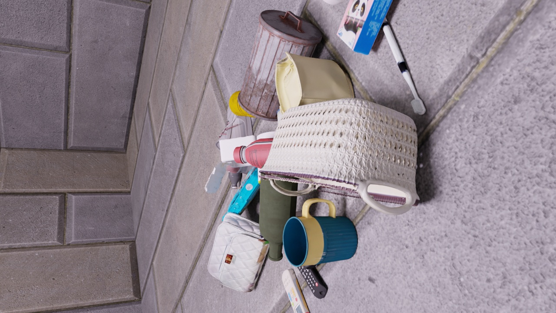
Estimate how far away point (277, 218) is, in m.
0.744
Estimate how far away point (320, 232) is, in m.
0.655
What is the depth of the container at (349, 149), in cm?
60.9
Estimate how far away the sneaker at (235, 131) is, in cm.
110.7
